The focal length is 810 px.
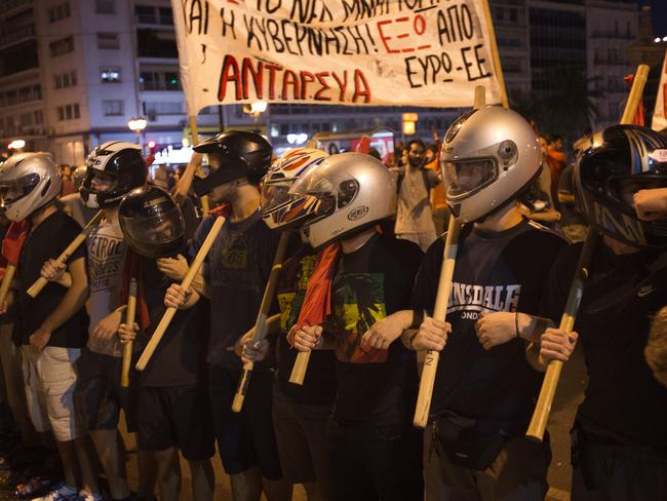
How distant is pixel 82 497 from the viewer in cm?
568

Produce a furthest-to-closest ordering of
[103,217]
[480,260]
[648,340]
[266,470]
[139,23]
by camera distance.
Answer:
1. [139,23]
2. [103,217]
3. [266,470]
4. [480,260]
5. [648,340]

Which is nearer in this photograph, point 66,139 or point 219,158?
point 219,158

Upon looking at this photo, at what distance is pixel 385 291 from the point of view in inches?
145

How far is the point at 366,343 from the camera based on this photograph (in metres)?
3.52

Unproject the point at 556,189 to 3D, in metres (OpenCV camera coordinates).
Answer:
(2.91, -0.80, 10.59)

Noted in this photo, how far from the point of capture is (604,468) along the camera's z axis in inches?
117

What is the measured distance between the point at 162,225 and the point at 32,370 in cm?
196

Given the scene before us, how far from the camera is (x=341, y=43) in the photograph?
501 centimetres

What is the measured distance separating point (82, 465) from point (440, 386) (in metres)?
3.36

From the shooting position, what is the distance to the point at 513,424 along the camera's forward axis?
326cm

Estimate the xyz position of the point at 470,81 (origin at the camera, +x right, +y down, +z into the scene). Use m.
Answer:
(0.78, -0.96, 4.61)

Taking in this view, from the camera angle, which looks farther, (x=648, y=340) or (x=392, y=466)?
(x=392, y=466)

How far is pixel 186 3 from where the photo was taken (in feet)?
16.7

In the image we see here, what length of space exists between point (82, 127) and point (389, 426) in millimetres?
68674

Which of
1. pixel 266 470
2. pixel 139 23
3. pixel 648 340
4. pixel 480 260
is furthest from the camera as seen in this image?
pixel 139 23

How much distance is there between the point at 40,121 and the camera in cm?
7456

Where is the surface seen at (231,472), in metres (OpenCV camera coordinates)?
(-0.59, 1.28, 4.68)

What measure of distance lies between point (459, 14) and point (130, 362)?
2881mm

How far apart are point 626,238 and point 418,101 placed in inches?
84.6

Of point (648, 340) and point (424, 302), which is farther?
point (424, 302)

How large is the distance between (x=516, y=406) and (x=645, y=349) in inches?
27.2

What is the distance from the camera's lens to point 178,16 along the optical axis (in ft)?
16.9
